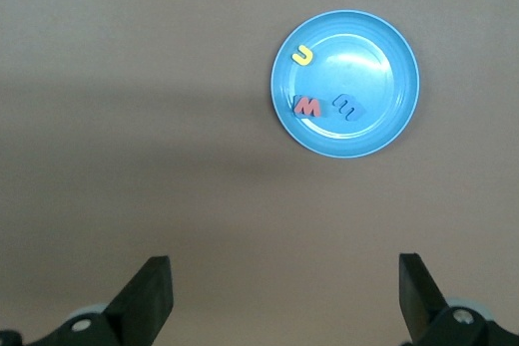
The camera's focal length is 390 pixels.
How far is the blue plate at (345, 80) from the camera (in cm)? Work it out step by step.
Real span ≈ 19.6 cm
Opposite edges: (345, 10), (345, 158)
Span in the image = 158 - 10 = 148 px
Distance from the camera = focal length * real span / span in the image = 390 * 19.6 / 148 = 51.6 cm
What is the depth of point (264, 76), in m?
0.54
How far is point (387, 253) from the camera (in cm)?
56.7
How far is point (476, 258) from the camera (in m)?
0.56
